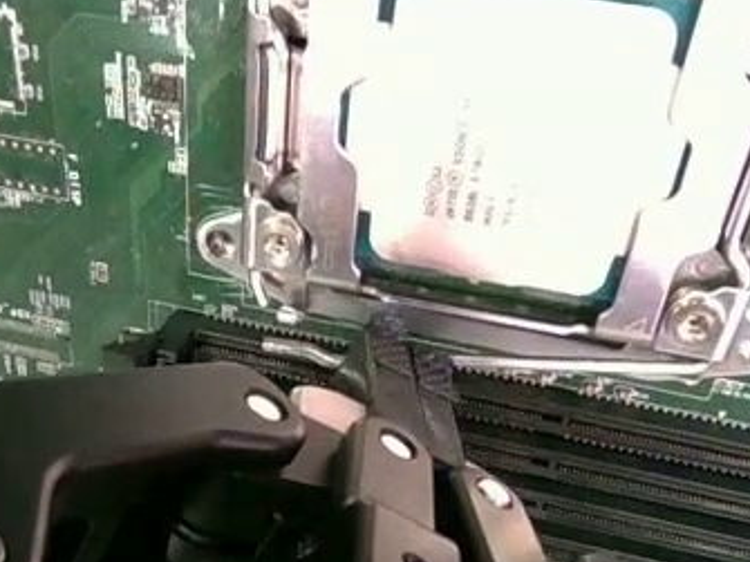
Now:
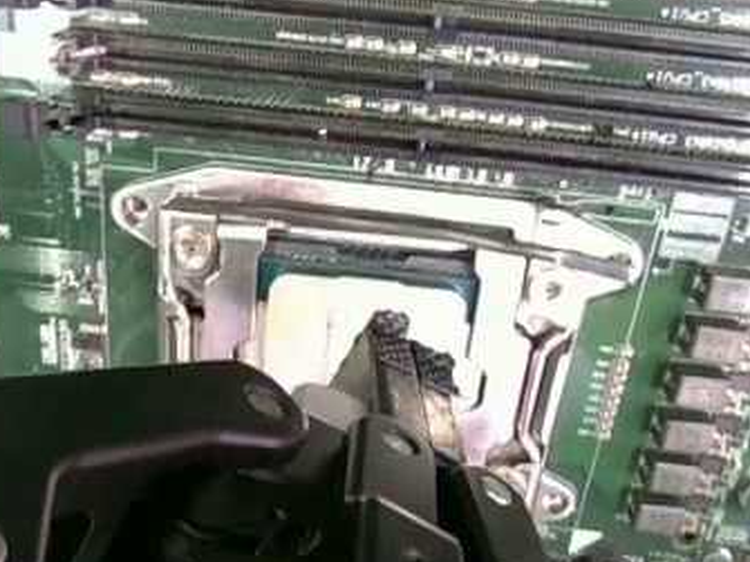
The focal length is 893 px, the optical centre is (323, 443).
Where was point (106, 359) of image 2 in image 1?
[183, 113]
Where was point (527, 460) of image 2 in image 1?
[732, 282]
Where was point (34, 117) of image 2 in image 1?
out of view
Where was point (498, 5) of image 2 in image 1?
out of view
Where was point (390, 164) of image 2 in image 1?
out of view
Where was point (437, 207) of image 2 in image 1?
out of view
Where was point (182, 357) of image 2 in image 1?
[275, 106]
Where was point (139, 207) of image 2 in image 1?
out of view
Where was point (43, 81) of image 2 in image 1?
out of view
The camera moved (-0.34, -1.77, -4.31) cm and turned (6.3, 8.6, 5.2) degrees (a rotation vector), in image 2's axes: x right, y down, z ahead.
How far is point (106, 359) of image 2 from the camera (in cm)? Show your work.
Same point in image 1: (183, 113)
Lens distortion: small
Corrected for the turn = (183, 113) rotated by (-6.3, -8.6, -5.2) degrees = (23, 231)
Shift in y = 231 - 359 = -128 px
Pixels from centre = 231 - 443 = -212 px
Depth = (focal length * move down - pixels from centre * move ahead) / shift = (893 * (-1.77) - (-212) * (-4.31)) / (-128) = (-1580.61 - 913.72) / (-128) = -2494.33 / (-128) = 19.5 cm
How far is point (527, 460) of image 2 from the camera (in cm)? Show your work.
Same point in image 1: (732, 282)
Lens distortion: small
Corrected for the turn = (732, 282) rotated by (-6.3, -8.6, -5.2) degrees = (564, 360)
Shift in y = 360 - 460 = -100 px
Pixels from centre = 360 - 443 = -83 px
Depth = (focal length * move down - pixels from centre * move ahead) / shift = (893 * (-1.77) - (-83) * (-4.31)) / (-100) = (-1580.61 - 357.73) / (-100) = -1938.34 / (-100) = 19.4 cm
